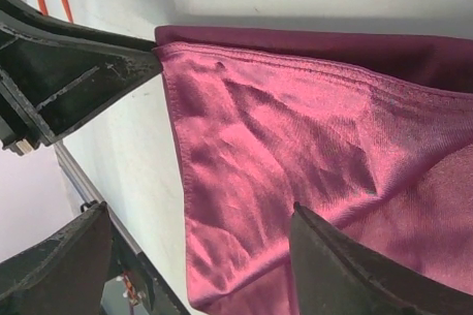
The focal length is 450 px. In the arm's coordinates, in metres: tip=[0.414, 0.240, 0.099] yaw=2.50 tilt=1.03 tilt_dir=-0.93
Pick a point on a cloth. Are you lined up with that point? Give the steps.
Cloth: pixel (382, 169)
Spot straight below the gripper: (353, 142)
Error right in the image ≈ 0.020 m
Error up in the image ≈ 0.002 m
Image right, in the arm's axes = (cos(yaw), sin(yaw)) = (cos(2.50), sin(2.50)) = (-0.801, 0.598)
Image up, in the arm's axes = (-sin(yaw), cos(yaw)) = (-0.598, -0.801)
Move = error right · image right + error up · image up = 0.020 · (-0.801, 0.598) + 0.002 · (-0.598, -0.801) = (-0.017, 0.010) m
New position = tip + move = (0.414, 0.240) + (-0.017, 0.010) = (0.397, 0.250) m
Length of the move = √((-0.017)² + 0.010²) = 0.01972 m
Lined up (within 0.02 m)? 0.01972 < 0.02, so yes
